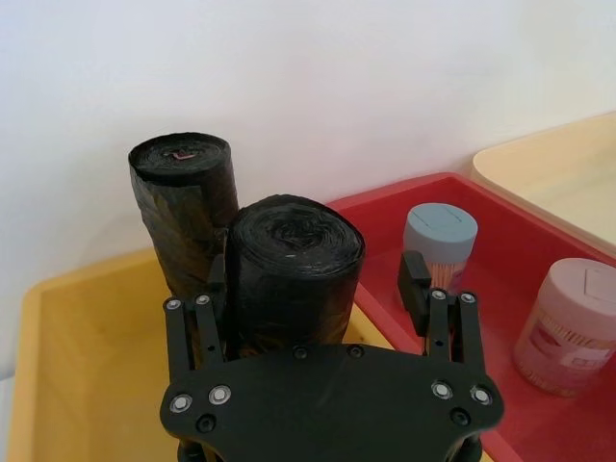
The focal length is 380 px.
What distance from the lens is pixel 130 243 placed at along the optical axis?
0.251m

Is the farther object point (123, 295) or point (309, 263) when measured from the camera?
point (123, 295)

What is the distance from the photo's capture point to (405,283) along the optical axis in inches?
6.44

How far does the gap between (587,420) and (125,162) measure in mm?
335

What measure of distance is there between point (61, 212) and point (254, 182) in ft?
0.399

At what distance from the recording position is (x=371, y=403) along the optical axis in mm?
104

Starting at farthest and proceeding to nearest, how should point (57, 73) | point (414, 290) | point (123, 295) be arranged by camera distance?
point (123, 295) > point (57, 73) > point (414, 290)

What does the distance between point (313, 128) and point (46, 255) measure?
0.194m

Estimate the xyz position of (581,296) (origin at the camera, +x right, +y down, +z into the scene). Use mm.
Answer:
(161, 38, 220)

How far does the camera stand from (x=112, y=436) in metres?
0.228

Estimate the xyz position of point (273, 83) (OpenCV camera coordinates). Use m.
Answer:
(-0.022, -0.098, 0.249)

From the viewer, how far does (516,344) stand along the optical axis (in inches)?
10.96

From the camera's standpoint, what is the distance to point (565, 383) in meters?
0.247

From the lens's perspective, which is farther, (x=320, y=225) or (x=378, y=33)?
(x=378, y=33)

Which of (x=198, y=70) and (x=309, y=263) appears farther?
(x=198, y=70)

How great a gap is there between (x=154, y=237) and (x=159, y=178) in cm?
3.4

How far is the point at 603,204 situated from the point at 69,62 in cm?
59.5

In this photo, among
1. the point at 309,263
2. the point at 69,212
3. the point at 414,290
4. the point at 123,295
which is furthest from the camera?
the point at 123,295

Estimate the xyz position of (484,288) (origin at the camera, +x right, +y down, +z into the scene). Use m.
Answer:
(0.162, 0.051, 0.343)

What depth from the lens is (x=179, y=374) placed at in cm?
12.5

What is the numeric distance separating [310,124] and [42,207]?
0.584 ft

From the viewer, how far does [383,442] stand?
3.72 inches

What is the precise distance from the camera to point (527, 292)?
12.72 inches
